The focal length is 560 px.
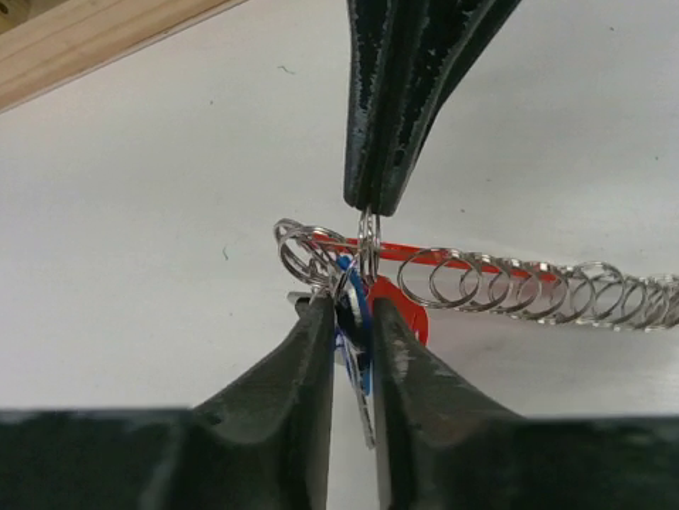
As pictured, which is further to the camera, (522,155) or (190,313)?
(190,313)

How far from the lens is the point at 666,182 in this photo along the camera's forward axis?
23.6cm

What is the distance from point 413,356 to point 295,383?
0.02 metres

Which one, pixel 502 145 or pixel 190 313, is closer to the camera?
pixel 502 145

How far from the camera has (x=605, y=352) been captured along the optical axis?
21.7cm

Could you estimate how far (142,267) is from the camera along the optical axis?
1.111 ft

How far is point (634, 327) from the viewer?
0.688 feet

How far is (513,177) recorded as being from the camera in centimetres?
26.6

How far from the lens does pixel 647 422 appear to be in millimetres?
33

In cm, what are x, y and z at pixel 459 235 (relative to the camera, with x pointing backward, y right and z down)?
(-26.4, 5.8, -0.9)

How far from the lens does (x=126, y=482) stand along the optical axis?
0.03 metres

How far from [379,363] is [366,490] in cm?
15.4

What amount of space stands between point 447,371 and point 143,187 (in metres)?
0.32

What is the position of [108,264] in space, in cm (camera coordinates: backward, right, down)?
(-35.2, -14.5, 0.6)

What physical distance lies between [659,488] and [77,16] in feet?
1.58

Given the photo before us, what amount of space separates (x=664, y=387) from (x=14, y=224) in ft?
1.38

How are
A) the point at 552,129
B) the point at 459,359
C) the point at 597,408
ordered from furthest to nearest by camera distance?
1. the point at 552,129
2. the point at 459,359
3. the point at 597,408

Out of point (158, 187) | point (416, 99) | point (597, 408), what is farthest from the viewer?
point (158, 187)

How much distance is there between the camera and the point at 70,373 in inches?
12.79

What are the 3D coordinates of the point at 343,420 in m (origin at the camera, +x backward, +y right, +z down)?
(-0.248, 0.002, 0.073)

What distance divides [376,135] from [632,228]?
0.17m

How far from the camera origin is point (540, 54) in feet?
0.95

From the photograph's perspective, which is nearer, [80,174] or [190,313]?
[190,313]
